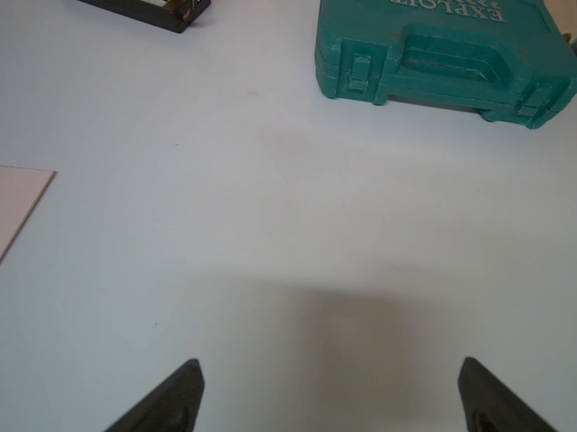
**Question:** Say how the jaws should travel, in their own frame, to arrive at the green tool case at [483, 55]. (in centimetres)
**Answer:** right: 14.5 centimeters, up: 11.5 centimeters and forward: 22.3 centimeters

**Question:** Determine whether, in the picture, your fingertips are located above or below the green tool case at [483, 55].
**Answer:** below

